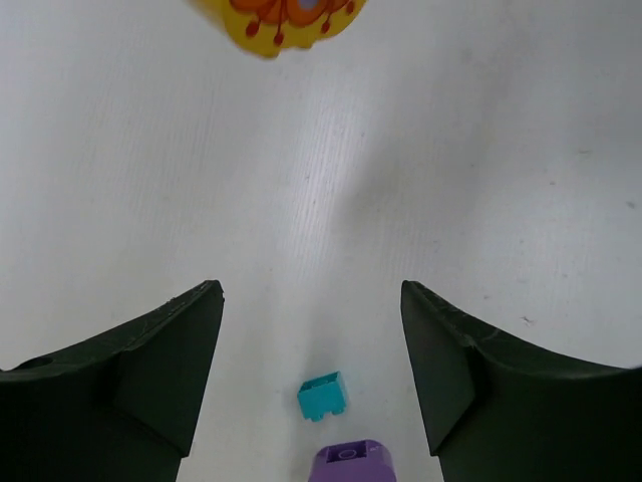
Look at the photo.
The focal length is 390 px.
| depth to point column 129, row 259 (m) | 0.33 |
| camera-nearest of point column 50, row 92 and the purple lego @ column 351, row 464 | purple lego @ column 351, row 464 |
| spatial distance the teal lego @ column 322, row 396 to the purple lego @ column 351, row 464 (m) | 0.05 |
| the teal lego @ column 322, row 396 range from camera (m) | 0.28 |
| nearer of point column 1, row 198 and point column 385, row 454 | point column 385, row 454 |
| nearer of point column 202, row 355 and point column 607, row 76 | point column 202, row 355 |
